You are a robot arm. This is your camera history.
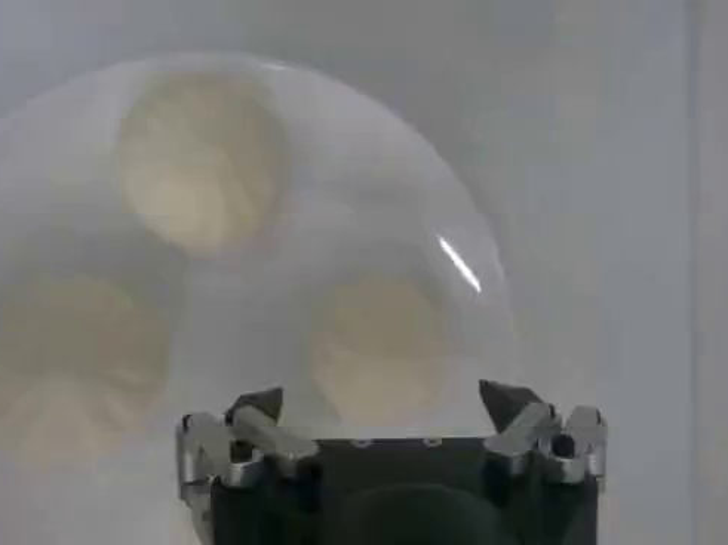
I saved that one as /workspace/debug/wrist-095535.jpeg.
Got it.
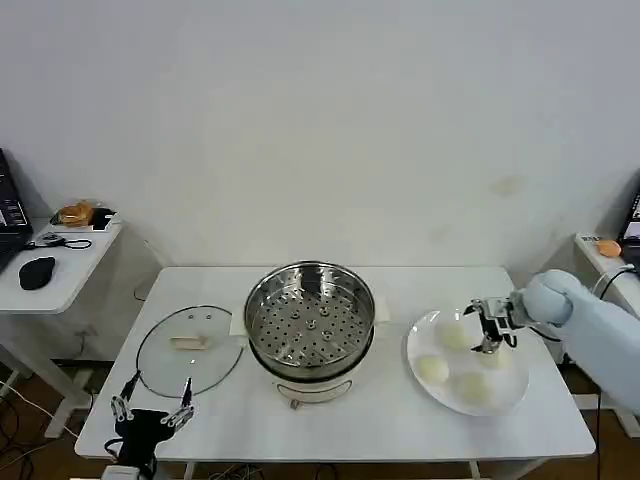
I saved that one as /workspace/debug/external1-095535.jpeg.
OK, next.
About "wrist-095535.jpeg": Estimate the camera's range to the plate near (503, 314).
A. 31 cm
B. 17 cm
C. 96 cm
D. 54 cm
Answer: A. 31 cm
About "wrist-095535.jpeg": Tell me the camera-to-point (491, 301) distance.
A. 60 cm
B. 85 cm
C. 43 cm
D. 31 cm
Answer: D. 31 cm
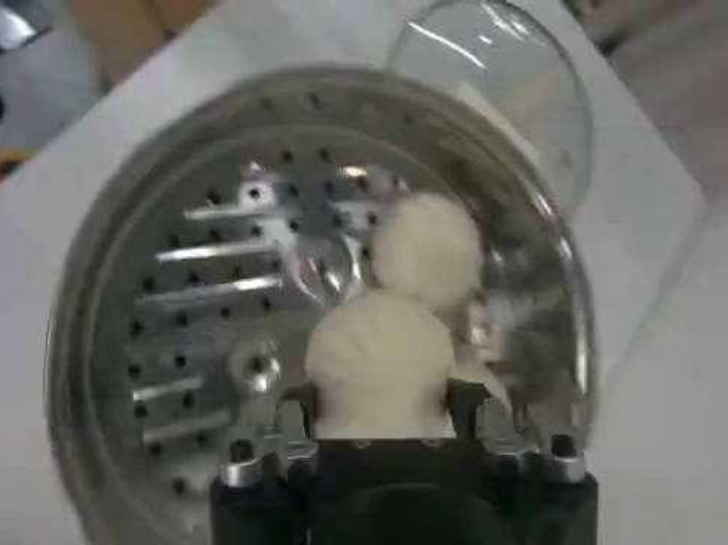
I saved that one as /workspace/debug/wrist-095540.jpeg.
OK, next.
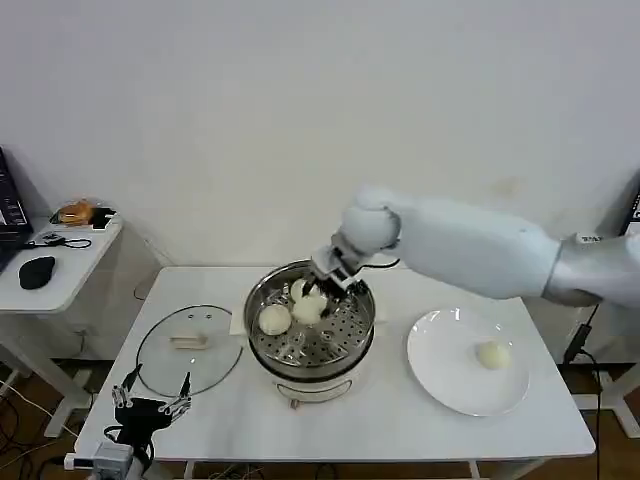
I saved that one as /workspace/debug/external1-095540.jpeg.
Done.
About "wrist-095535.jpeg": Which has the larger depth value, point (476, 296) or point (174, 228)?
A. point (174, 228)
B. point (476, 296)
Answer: B. point (476, 296)
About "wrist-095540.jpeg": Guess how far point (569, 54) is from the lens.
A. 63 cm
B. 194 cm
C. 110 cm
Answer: A. 63 cm
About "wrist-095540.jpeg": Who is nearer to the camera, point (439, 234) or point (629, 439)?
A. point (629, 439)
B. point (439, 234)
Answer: B. point (439, 234)
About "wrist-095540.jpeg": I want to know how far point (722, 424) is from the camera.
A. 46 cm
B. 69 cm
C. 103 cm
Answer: A. 46 cm
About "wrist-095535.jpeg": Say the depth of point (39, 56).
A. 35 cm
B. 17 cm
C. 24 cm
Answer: C. 24 cm
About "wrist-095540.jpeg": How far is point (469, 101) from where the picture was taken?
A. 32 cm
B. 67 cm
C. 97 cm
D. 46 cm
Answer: A. 32 cm
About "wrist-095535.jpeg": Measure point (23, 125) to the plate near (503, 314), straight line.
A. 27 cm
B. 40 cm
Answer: A. 27 cm
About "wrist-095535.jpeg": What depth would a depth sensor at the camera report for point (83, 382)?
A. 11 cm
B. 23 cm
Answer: B. 23 cm
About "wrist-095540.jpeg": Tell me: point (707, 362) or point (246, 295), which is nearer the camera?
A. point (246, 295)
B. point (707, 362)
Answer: A. point (246, 295)
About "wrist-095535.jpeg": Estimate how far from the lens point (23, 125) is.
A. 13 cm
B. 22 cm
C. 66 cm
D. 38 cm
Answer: B. 22 cm
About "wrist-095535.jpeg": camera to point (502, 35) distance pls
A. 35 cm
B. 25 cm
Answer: A. 35 cm
